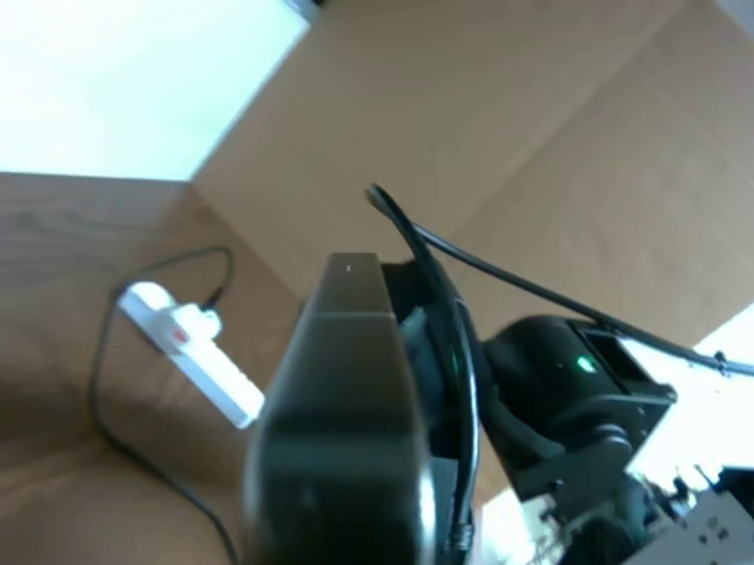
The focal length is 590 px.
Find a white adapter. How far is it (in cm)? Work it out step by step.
Location: (182, 329)
Edge pixels: (178, 365), (219, 325)
Span in the image = sqrt((219 - 178)**2 + (365 - 325)**2) = 57 px
Physical span ~ 6.5 cm
Depth = focal length * physical span / span in the image = 590 * 6.5 / 57 = 67.3 cm
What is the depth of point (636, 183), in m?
0.895
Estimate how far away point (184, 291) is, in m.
0.798
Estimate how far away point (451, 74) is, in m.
0.930
